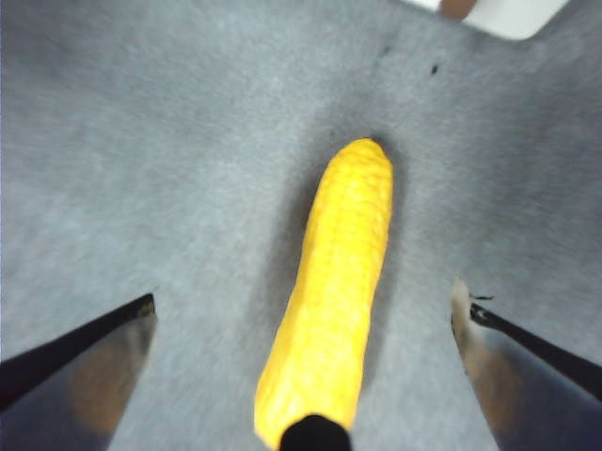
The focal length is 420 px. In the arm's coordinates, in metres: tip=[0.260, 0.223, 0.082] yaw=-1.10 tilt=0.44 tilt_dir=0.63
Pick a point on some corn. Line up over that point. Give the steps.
Corn: at (339, 300)
Spot straight below the gripper: (313, 294)
Error right in the picture ≈ 0.010 m
Error up in the picture ≈ -0.002 m
Picture right, in the arm's axes = (cos(yaw), sin(yaw)) = (cos(-1.10), sin(-1.10)) = (0.454, -0.891)
Picture up, in the arm's axes = (-sin(yaw), cos(yaw)) = (0.891, 0.454)
Move = error right × picture right + error up × picture up = 0.010 × (0.454, -0.891) + (-0.002) × (0.891, 0.454) = (0.003, -0.010) m
Goal = tip + move = (0.260, 0.223) + (0.003, -0.010) = (0.263, 0.213) m
Length of the move = √(0.003² + (-0.010)²) = 0.010 m
Already lined up (within 0.02 m)? 0.010 < 0.02, so yes
